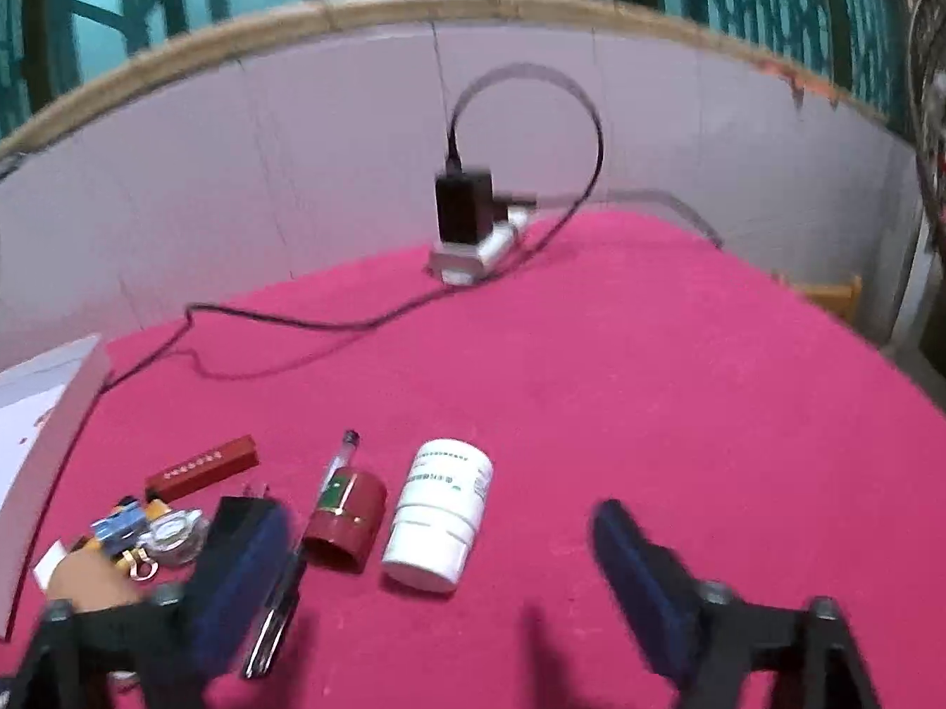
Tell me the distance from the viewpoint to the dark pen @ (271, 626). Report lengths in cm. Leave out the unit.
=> 15.4
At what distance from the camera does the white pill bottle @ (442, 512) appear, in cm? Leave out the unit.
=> 16.3
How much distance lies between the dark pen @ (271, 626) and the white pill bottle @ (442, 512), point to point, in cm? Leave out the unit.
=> 9.1
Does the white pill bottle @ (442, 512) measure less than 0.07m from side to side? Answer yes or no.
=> Yes
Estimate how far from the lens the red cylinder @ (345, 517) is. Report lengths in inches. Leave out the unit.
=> 6.9
